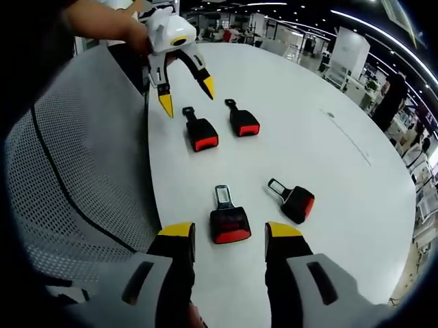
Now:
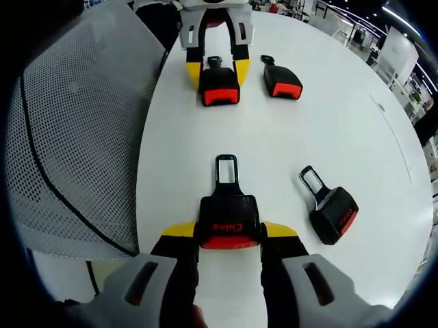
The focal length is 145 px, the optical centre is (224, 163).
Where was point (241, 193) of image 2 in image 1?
[233, 206]
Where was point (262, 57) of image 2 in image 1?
[226, 101]
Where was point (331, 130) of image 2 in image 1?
[286, 149]
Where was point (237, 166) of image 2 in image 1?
[228, 191]
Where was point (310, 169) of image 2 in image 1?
[273, 180]
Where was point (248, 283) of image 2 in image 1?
[255, 260]
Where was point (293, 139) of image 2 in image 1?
[258, 163]
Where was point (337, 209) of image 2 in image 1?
[297, 199]
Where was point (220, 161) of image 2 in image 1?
[218, 189]
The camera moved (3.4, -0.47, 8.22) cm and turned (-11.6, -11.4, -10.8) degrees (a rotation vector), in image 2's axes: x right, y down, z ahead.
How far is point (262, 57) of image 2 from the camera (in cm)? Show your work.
Same point in image 1: (226, 101)
Lens distortion: too large to triangulate
Depth by eye ≈ 25.3 cm
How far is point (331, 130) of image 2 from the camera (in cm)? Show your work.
Same point in image 1: (286, 149)
Lens distortion: too large to triangulate
Depth by eye ≈ 18.5 cm
